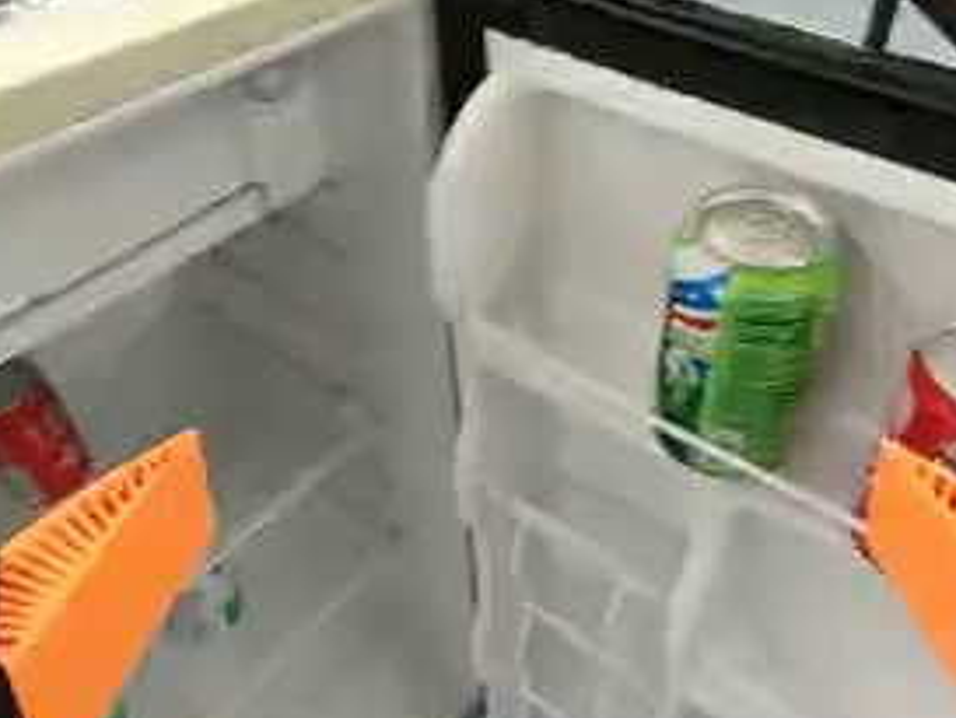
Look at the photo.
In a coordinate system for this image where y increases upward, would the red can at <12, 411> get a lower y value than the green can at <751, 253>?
Yes.
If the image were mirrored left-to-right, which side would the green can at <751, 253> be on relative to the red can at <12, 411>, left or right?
Left.
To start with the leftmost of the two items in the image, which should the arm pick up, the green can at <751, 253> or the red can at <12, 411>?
The red can.
